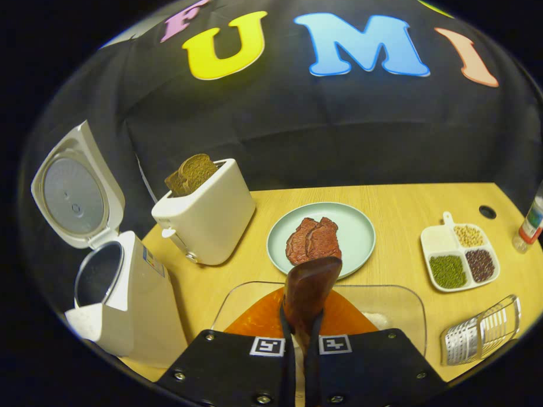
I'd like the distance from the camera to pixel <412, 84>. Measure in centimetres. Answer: Its depth is about 31.3 cm.
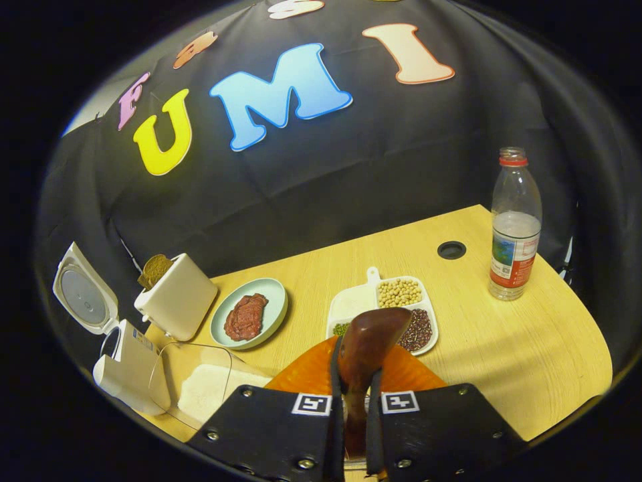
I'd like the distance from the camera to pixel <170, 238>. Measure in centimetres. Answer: Its depth is about 73.7 cm.
